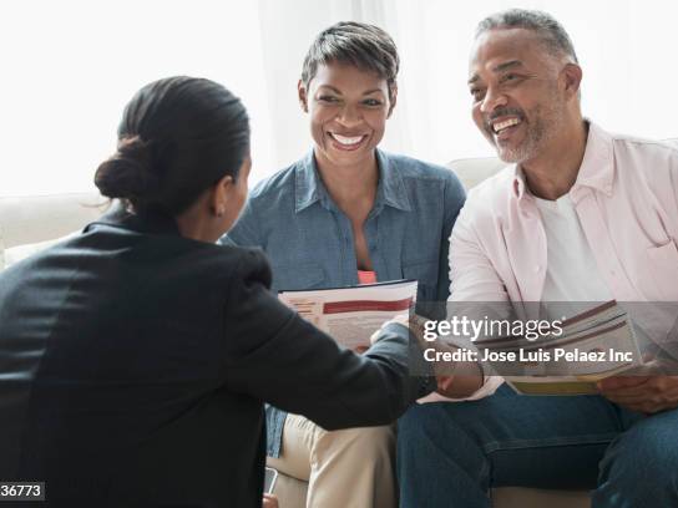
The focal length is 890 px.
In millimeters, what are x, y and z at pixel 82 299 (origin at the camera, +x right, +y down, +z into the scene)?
(-302, 54, 1048)

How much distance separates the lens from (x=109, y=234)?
1.10 meters

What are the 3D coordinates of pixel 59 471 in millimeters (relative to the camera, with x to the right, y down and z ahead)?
(-322, 250, 1022)

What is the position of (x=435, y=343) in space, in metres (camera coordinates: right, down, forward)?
(0.17, 0.16, 1.55)

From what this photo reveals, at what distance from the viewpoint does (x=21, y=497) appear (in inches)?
40.4

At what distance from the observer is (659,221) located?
1.73 metres

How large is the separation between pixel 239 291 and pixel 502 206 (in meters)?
0.98

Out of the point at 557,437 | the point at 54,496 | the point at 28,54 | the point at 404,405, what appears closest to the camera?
the point at 54,496

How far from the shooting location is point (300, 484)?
1839mm

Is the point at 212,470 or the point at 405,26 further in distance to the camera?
the point at 405,26

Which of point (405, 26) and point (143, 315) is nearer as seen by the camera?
point (143, 315)

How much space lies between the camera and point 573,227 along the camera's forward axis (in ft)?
6.00

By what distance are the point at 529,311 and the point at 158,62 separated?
1.74 meters

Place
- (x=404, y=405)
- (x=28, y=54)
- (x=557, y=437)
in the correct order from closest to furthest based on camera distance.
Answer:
1. (x=404, y=405)
2. (x=557, y=437)
3. (x=28, y=54)

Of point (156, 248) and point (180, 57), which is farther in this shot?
point (180, 57)

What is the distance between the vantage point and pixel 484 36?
1858 millimetres

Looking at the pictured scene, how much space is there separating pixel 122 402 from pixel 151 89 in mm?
395

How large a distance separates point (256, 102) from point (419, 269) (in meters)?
1.35

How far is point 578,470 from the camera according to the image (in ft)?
5.27

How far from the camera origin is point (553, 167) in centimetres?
186

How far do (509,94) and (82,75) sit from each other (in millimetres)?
1670

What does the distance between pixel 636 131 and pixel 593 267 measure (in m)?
1.67

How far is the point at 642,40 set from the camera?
321cm
